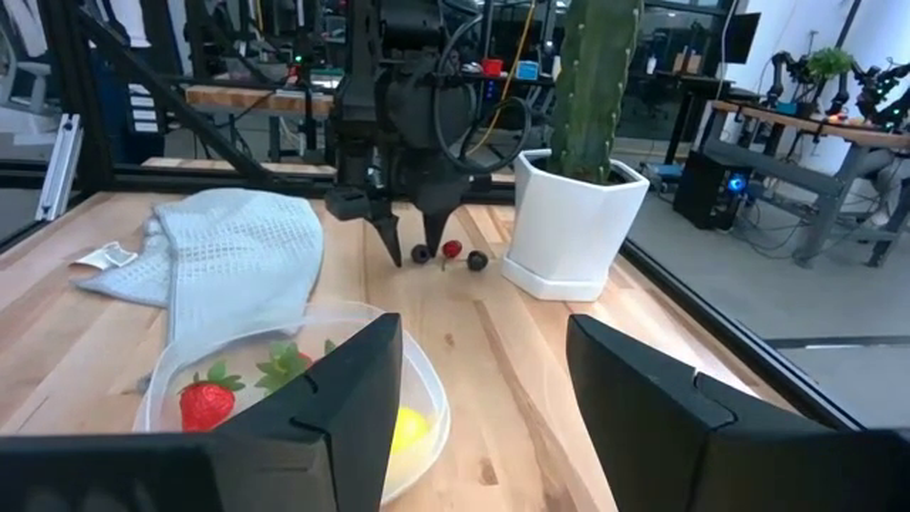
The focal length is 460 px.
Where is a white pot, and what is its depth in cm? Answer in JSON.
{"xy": [573, 214], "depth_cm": 44.2}
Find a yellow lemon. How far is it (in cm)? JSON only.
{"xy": [413, 427], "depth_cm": 25.3}
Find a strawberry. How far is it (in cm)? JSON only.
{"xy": [206, 397], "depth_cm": 28.5}
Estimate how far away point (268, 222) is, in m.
0.542
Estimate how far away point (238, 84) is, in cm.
164.9
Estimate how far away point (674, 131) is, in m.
3.852
